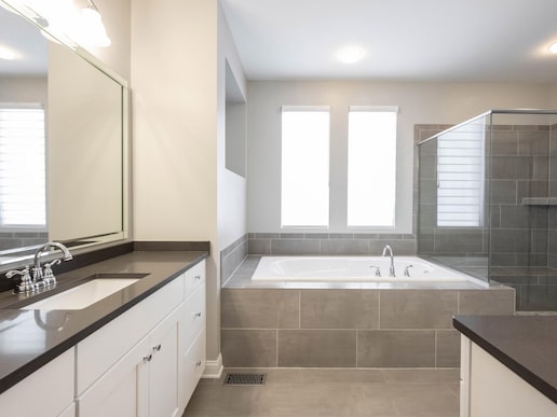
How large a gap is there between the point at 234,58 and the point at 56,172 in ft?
6.01

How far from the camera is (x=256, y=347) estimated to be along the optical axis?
2345 mm

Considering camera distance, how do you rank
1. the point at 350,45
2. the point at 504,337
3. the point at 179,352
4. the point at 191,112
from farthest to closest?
the point at 350,45
the point at 191,112
the point at 179,352
the point at 504,337

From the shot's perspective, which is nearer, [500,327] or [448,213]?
[500,327]

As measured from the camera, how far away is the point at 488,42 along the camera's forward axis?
2.67 m

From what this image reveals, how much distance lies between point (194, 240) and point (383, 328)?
4.85 feet

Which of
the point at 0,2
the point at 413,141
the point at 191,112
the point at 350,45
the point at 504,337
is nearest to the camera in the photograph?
the point at 504,337

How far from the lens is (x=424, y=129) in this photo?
11.8 feet

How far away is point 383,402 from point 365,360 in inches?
14.7

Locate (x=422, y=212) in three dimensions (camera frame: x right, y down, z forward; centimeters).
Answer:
(162, 5, 356)

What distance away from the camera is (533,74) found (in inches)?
130

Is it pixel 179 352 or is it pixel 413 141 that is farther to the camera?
pixel 413 141

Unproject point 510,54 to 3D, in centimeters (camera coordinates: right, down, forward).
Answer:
(214, -142, 288)

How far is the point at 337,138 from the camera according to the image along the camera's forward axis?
3611mm

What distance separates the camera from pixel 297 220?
3.69 meters

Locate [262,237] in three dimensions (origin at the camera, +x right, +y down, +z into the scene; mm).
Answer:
(-171, 328, 3684)

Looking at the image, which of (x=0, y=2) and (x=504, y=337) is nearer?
(x=504, y=337)

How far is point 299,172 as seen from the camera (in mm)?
3657

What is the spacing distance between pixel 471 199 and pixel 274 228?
2023 millimetres

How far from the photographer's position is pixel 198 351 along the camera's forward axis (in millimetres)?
2009

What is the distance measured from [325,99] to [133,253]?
2537 millimetres

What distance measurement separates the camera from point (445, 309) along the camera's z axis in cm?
229

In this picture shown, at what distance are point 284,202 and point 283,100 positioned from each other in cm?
114
